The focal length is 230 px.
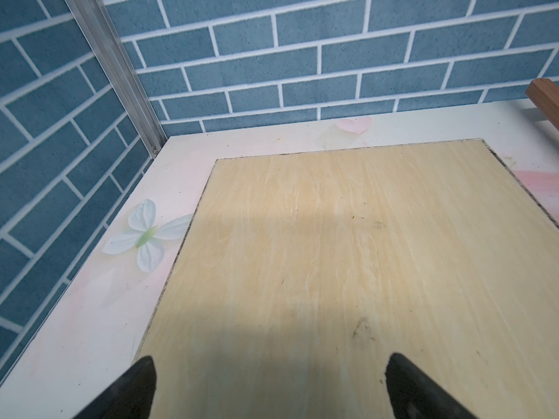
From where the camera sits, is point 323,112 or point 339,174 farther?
point 323,112

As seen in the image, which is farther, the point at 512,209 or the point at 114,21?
the point at 114,21

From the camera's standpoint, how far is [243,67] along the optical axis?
1.230 feet

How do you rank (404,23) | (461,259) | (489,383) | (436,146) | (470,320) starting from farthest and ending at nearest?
(404,23), (436,146), (461,259), (470,320), (489,383)

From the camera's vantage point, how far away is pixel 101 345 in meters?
0.183

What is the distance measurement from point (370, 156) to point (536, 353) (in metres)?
0.195

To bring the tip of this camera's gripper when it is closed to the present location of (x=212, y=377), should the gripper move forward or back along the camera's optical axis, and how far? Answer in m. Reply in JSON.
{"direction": "forward", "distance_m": 0.055}

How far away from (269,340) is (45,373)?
18.5 centimetres

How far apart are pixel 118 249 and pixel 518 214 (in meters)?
0.384

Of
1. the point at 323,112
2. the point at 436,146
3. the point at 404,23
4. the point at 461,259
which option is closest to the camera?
the point at 461,259

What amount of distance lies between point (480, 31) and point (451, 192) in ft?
0.826

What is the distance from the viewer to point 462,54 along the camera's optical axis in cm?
34.9

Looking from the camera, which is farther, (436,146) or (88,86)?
(88,86)

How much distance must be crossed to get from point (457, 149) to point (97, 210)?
0.462m

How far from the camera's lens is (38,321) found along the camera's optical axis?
246 millimetres

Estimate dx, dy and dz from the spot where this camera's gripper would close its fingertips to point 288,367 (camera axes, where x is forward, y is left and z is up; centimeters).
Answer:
(5.2, -0.9, -3.8)

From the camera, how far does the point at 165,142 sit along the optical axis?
0.448 m

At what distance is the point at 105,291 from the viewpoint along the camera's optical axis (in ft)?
0.716

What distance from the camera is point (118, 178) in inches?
14.54

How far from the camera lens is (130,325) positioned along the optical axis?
0.192 meters

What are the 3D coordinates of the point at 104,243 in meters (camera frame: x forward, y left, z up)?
(0.260, 0.201, -0.037)

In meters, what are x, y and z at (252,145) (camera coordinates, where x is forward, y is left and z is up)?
(0.362, 0.042, 0.089)

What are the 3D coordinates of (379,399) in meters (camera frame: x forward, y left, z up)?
(0.126, -0.055, -0.098)

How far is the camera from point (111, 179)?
14.06 inches

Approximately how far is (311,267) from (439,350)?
0.093m

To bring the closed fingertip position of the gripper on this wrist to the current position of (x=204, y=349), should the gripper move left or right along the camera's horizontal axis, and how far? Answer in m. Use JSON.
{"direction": "left", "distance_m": 0.050}

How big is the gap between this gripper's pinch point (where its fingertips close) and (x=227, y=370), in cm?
7.8
